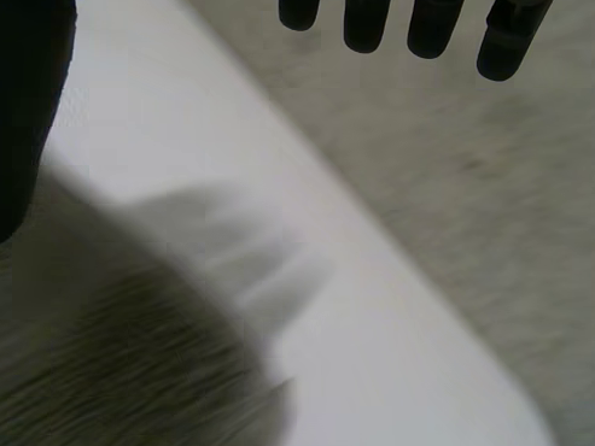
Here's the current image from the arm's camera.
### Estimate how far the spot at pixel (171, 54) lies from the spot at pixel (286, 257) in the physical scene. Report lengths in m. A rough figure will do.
approx 0.20 m

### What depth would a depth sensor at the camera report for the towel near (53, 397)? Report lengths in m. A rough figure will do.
About 0.13 m.

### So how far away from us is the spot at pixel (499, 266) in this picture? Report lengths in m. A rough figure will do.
About 0.47 m from the camera.

